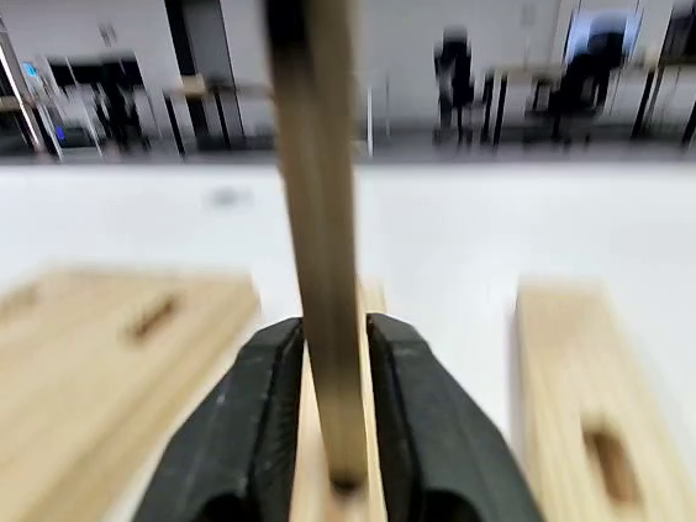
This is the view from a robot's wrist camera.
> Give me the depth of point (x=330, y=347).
0.084m
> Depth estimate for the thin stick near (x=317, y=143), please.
0.063m
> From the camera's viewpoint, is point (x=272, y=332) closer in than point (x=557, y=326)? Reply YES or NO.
YES
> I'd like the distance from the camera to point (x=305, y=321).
0.080m
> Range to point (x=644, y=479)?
0.103m
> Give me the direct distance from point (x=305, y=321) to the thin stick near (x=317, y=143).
0.037m
